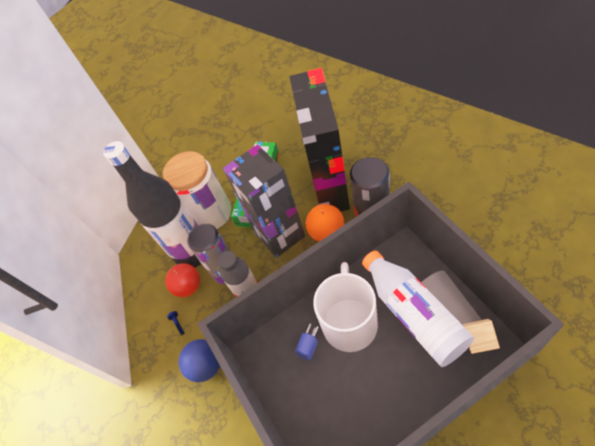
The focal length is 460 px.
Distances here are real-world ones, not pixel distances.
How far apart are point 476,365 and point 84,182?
2.328 ft

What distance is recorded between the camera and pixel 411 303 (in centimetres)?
62.4

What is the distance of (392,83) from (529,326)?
61.2cm

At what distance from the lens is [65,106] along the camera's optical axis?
0.74m

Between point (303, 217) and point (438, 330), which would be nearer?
point (438, 330)

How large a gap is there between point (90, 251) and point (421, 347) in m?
0.58

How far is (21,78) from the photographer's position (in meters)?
0.66

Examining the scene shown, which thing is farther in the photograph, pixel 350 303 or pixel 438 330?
pixel 350 303

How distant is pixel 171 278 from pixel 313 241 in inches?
10.41

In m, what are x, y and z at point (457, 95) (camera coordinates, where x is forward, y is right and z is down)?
(2.207, 0.762, -0.609)

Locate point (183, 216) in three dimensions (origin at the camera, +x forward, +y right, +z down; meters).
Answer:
(0.780, -0.192, -0.011)

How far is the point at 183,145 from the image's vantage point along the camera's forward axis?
1.06m

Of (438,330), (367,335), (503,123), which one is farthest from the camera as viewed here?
(503,123)

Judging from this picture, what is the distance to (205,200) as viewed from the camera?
0.84 meters

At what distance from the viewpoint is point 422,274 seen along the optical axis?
78.8 cm

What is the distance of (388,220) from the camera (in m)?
0.78

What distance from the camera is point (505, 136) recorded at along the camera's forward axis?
91.3 centimetres
